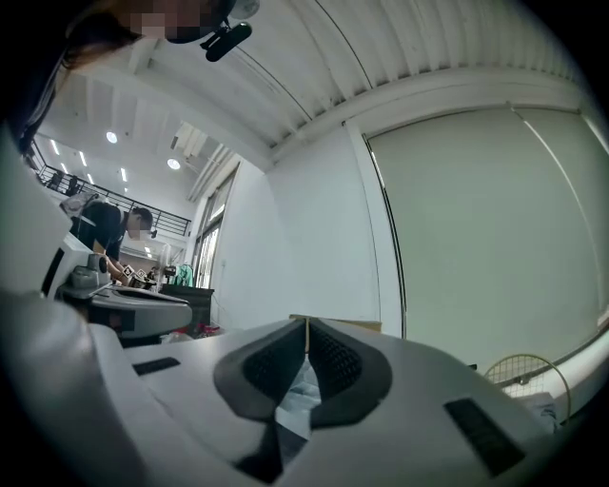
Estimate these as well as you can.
- What's the distance from my viewpoint to pixel x=310, y=153 (cm)?
= 136.1
- How far is pixel x=267, y=139 from where the picture was taken (cm)?
= 152.1
- Guess how far pixel x=291, y=314 is from the lens. (Unit: cm)
= 93.4
- Which is farther away in this picture, pixel x=362, y=282 or pixel x=211, y=128?
= pixel x=211, y=128
- Could you estimate how far pixel x=383, y=203 is from the camera (cm)?
= 77.0
- What distance separates pixel x=419, y=326 from the camera (cm)?
= 66.0
- In three-dimensional space, how far apart are pixel x=310, y=153 and pixel x=383, y=203 (cm)?
= 102.4
- How far is pixel x=362, y=282 from pixel x=267, y=139 (cm)?
= 189.7
